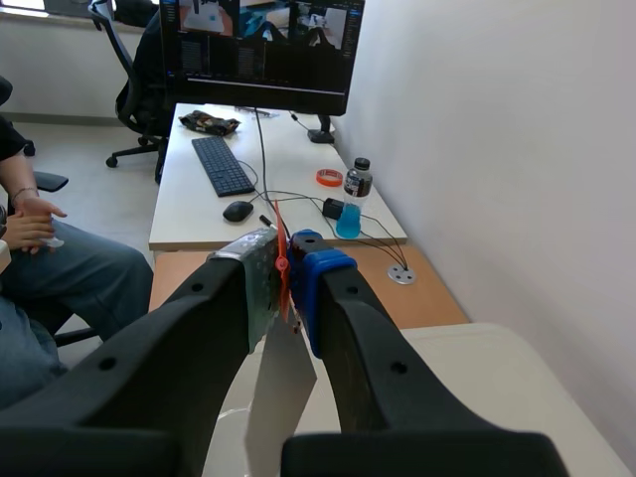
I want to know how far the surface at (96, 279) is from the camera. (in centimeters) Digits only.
108.7

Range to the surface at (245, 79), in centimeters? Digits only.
126.2

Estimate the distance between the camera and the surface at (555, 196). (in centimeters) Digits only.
67.3

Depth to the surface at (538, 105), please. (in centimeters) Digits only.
70.2

